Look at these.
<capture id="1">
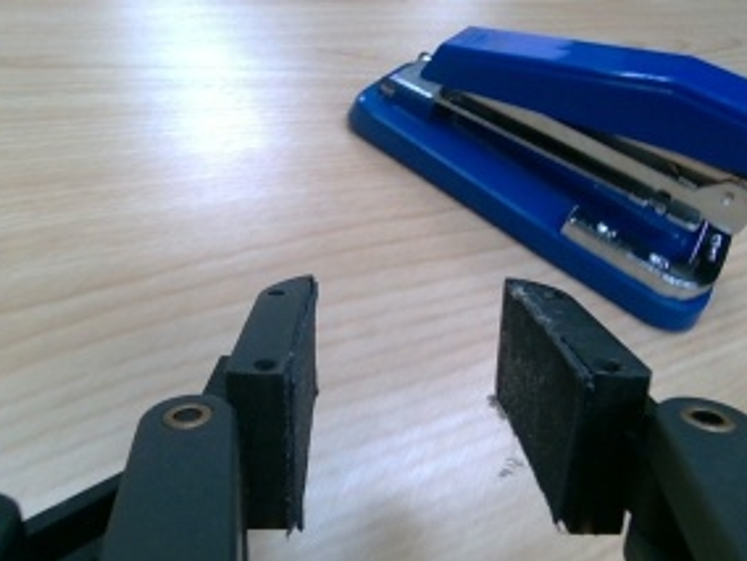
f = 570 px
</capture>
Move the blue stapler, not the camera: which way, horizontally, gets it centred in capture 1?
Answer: left
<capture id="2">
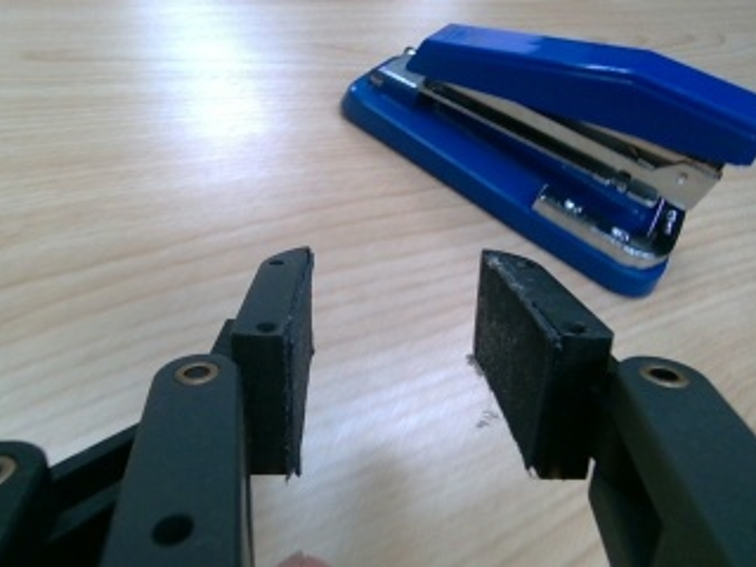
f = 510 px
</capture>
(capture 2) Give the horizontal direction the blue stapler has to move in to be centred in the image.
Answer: left
